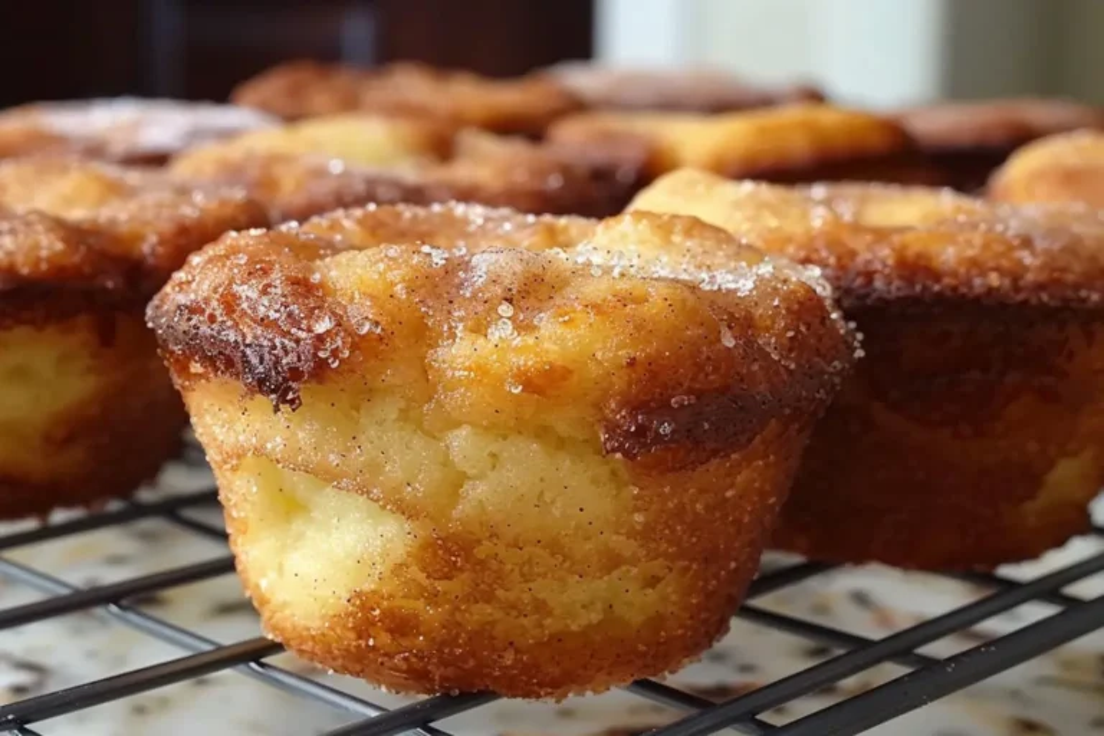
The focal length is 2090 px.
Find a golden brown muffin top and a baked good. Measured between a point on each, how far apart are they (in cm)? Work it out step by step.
Golden brown muffin top: at (516, 319), depth: about 22.0 cm
Baked good: at (500, 434), depth: about 22.0 cm
Difference across the image: about 1.2 cm
Depth difference = 22.0 - 22.0 = 0.0 cm
Distance = sqrt(difference across the image^2 + depth difference^2) = sqrt(1.2^2 + 0.0^2) = 1.2 cm
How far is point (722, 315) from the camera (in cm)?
22.6
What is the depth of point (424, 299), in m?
0.223
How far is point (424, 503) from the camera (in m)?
0.224
